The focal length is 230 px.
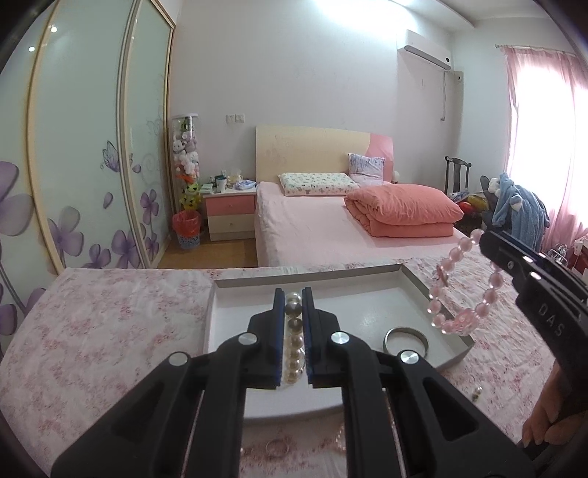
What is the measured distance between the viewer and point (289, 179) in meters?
1.927

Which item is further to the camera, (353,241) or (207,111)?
(207,111)

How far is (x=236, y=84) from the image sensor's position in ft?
5.672

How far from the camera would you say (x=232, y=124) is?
190.4 cm

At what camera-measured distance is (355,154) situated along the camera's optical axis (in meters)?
2.099

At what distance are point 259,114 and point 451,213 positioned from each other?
1.841m

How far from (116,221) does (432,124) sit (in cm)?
338.9

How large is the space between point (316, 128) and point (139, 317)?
2.175 metres

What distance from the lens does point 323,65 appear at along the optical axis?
5.807 feet

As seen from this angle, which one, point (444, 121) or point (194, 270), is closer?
point (194, 270)

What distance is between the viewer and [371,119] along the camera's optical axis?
2.109 metres

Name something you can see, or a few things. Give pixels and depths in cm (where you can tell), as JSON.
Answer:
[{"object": "pink bracelet", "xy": [460, 291]}, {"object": "small bead", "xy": [477, 392]}, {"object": "ring", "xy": [277, 446]}, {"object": "silver bangle", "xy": [407, 341]}, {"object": "white tray", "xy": [234, 285], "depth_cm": 32.6}, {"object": "pearl strand", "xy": [293, 342]}]

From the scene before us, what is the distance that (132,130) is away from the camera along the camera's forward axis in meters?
1.129

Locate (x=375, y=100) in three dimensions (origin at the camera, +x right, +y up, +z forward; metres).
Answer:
(0.903, 1.522, 2.017)

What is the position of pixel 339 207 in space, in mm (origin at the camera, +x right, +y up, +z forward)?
(338, 241, 1627)

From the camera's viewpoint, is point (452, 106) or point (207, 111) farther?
point (452, 106)

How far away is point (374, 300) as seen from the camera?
337 mm

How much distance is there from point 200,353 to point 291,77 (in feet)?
7.617
